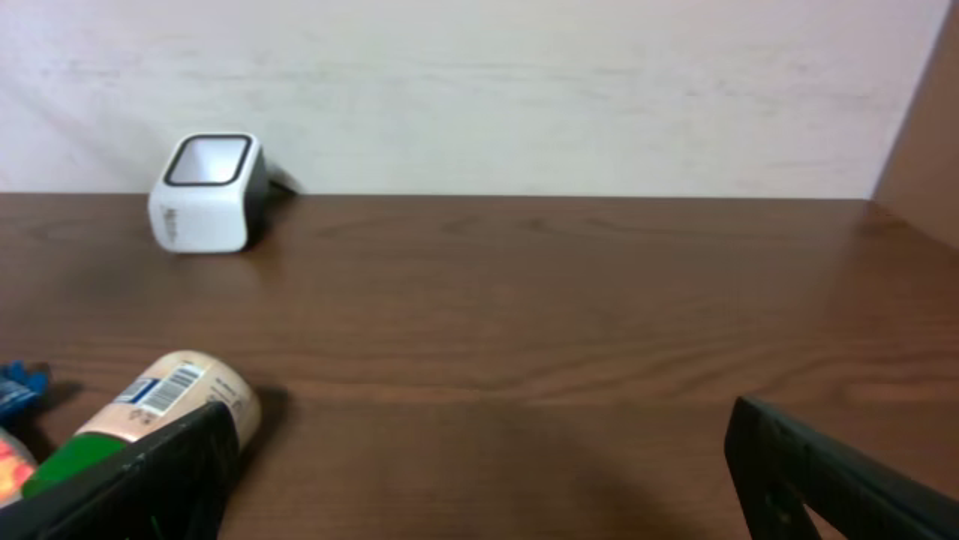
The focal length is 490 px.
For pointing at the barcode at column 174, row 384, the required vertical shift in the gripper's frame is down.
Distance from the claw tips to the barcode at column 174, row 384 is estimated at 20 cm.
